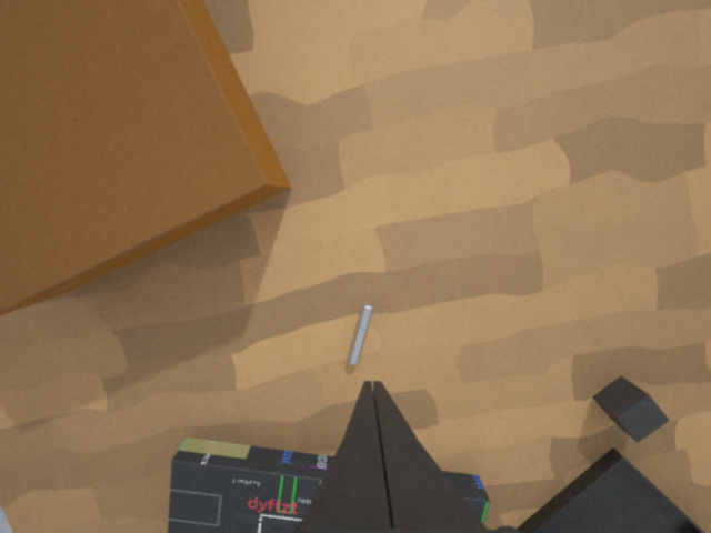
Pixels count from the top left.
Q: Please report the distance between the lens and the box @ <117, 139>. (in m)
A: About 0.180 metres.
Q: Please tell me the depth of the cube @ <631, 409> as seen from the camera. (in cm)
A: About 26.1 centimetres.
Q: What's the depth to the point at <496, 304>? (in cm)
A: About 27.4 centimetres.
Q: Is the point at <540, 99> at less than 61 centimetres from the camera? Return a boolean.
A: True
